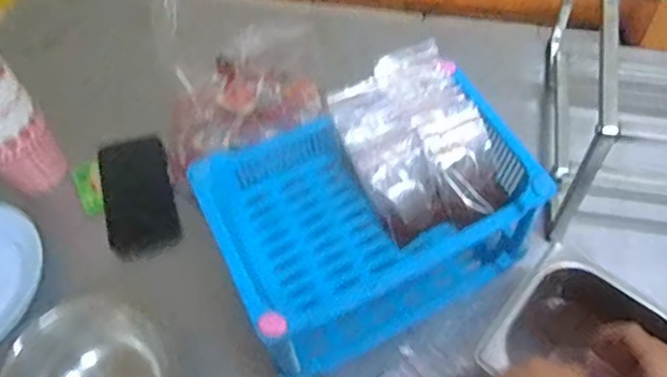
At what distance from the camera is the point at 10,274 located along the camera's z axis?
30.22 inches

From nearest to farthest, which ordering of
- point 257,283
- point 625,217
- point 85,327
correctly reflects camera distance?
point 257,283 < point 85,327 < point 625,217

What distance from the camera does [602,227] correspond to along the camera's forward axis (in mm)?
754

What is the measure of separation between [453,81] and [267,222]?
24.5cm

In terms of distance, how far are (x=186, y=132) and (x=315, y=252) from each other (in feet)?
0.830

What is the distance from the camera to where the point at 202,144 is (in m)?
0.741

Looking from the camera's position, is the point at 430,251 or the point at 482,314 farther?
the point at 482,314

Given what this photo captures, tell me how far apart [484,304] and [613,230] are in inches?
7.76

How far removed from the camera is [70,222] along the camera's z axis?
80.9 cm

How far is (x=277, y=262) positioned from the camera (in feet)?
1.986

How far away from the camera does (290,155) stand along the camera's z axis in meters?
0.629

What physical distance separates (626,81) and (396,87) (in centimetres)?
45.6

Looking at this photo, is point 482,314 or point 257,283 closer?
point 257,283

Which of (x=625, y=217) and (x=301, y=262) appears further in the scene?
(x=625, y=217)

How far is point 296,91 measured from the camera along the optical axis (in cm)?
76.2

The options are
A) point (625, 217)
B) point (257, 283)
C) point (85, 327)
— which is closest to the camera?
point (257, 283)

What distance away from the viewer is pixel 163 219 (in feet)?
2.600

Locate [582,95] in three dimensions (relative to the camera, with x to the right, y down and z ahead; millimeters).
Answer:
(361, -135, 847)

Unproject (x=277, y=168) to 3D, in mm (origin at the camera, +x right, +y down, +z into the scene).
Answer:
(-56, -21, 626)

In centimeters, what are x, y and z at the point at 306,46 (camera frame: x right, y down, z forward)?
(-5.2, -27.7, 118.2)

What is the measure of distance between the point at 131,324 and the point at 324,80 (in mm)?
660

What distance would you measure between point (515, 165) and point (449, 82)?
11.4 cm

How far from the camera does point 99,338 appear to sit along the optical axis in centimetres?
67.0
